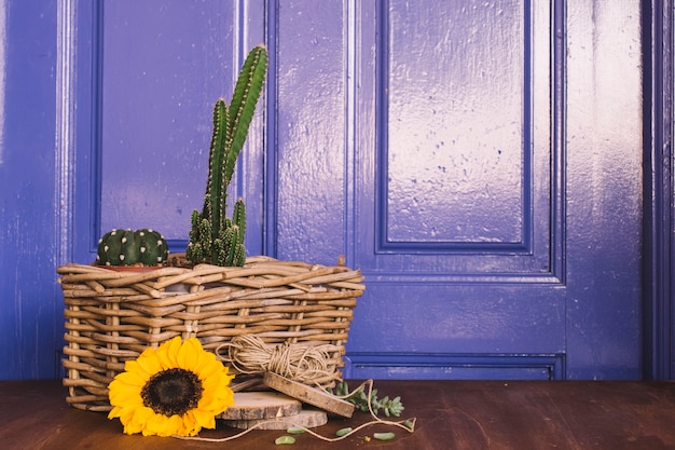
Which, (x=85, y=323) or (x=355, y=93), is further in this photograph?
(x=355, y=93)

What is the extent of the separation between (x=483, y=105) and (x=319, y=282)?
1.98ft

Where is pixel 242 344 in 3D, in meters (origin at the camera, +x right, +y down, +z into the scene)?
(-0.13, 0.17, 1.07)

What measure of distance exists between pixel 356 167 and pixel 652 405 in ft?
2.26

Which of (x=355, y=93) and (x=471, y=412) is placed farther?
(x=355, y=93)

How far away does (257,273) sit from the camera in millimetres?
1083

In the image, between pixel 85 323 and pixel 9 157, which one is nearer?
pixel 85 323

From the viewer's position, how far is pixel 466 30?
1.52m

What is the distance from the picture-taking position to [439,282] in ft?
4.96

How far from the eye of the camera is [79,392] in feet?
3.77

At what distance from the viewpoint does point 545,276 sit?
1.51m

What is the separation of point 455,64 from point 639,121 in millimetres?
383

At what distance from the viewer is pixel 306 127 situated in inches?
59.9

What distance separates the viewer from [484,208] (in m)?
1.51

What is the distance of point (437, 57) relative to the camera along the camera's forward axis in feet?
5.01

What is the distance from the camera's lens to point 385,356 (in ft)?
4.94

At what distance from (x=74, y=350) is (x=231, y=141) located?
1.24 ft

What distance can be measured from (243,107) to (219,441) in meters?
0.48

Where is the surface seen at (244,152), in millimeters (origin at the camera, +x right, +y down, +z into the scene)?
(-186, -144, 1519)

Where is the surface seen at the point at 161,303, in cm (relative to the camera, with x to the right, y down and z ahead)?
(-24, 11, 102)

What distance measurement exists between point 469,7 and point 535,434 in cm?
87
